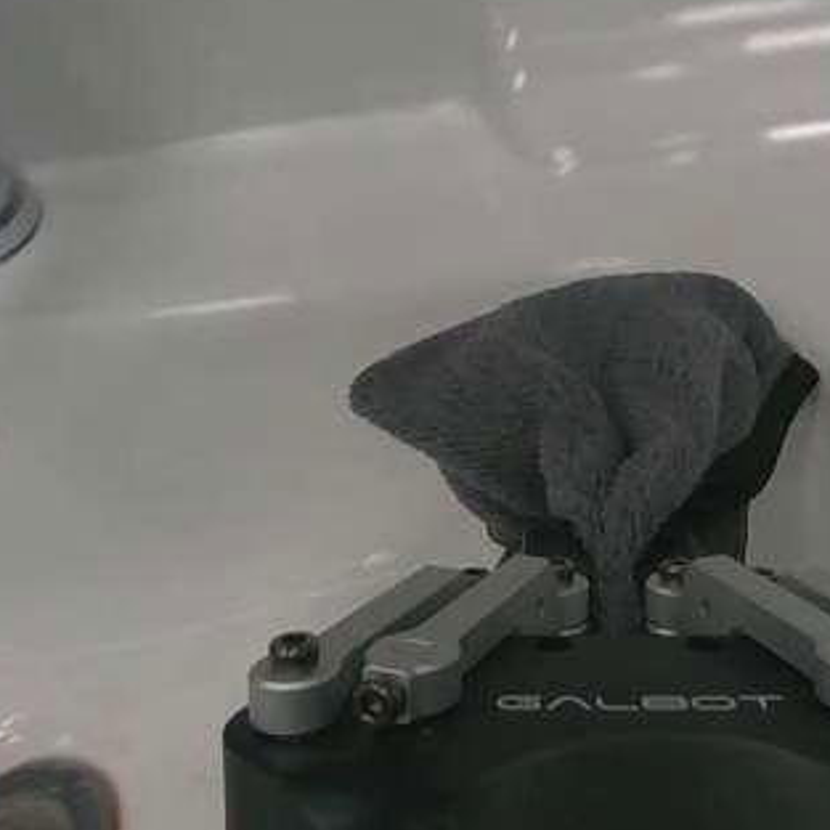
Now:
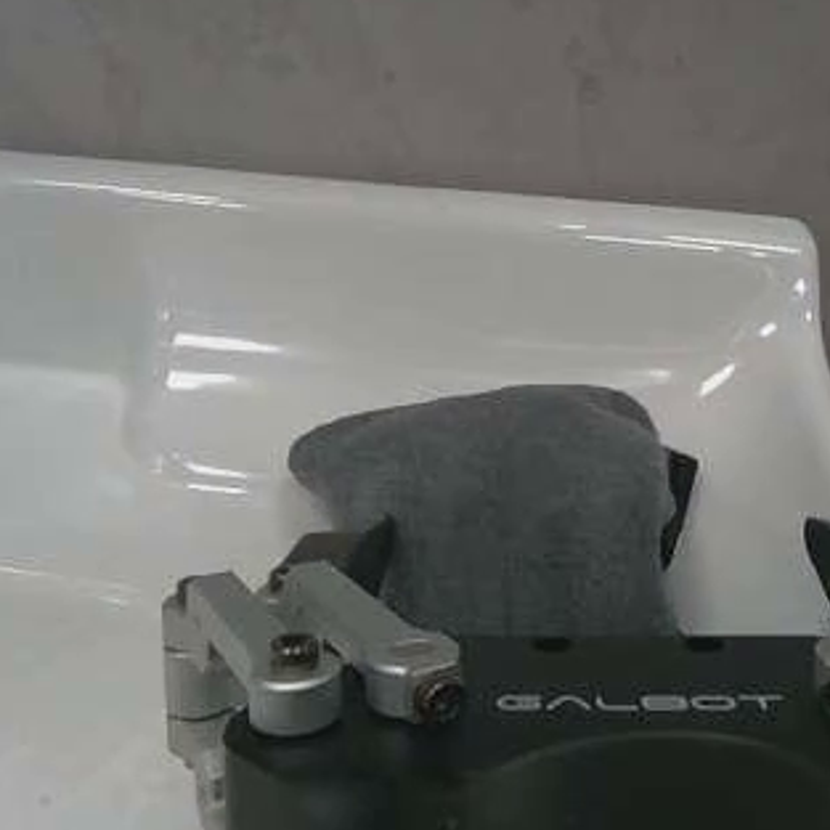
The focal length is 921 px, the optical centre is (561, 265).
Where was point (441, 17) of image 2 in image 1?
out of view
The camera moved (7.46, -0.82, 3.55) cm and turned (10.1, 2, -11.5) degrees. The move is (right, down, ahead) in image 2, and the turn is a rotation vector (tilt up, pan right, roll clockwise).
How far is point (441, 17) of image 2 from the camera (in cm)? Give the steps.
Same point in image 1: out of view, so can't triangulate
Estimated depth ≈ 30.3 cm
